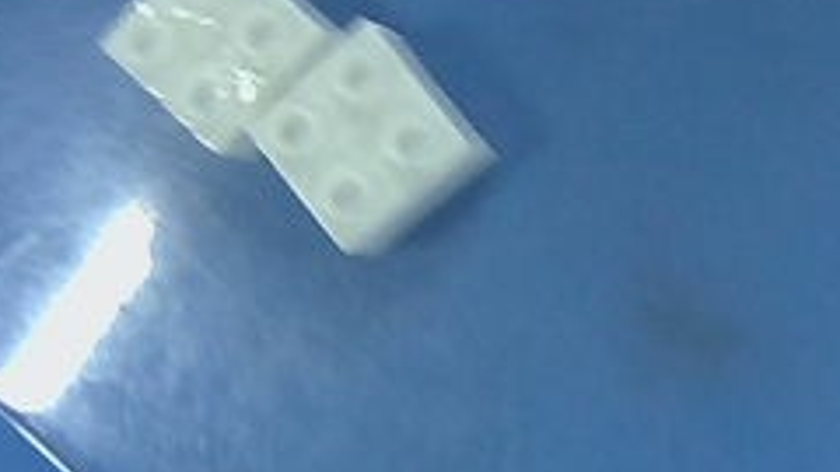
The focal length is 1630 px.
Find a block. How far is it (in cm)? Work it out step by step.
Position in the image: (362, 138)
Edges: (309, 69), (424, 210)
Size in the image = √((424 − 309)² + (210 − 69)²) = 182 px
Physical size ≈ 3.4 cm
Depth = focal length × physical size ÷ size in the image = 1630 × 3.4 ÷ 182 = 30.5 cm
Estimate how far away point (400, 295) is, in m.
0.330
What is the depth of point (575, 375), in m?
0.325
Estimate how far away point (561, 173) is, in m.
0.324
